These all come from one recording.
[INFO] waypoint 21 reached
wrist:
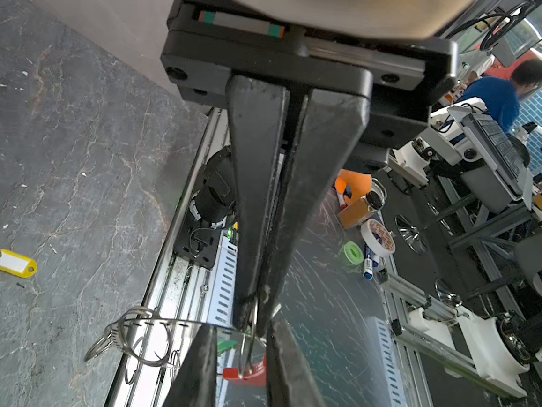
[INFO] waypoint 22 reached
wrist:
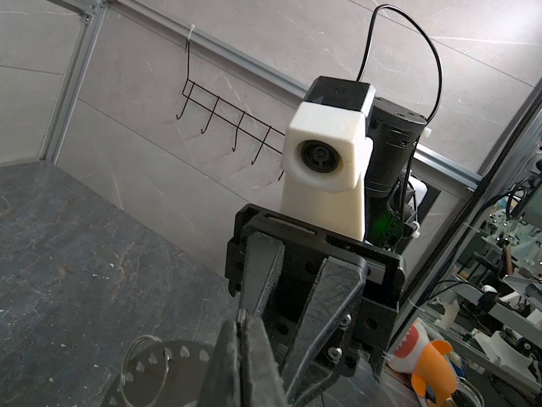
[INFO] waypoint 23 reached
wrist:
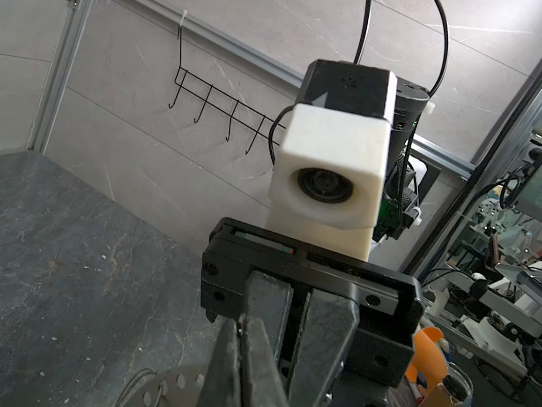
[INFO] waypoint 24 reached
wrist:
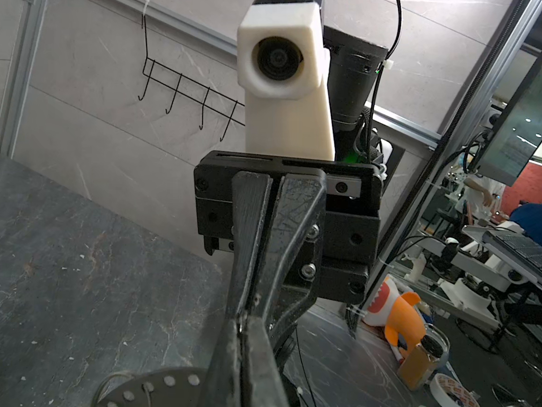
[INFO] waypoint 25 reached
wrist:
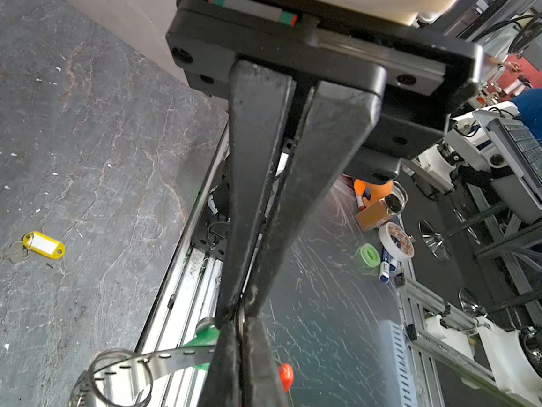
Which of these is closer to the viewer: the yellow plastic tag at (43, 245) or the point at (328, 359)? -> The yellow plastic tag at (43, 245)
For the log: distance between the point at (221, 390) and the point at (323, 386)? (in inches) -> 20.7 inches
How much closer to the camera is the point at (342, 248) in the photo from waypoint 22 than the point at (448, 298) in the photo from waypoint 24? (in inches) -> 41.7 inches
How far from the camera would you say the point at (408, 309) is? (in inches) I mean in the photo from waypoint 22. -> 31.4 inches
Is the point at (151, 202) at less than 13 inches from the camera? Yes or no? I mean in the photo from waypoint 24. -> No
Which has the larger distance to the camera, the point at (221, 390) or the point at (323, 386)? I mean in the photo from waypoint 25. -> The point at (323, 386)
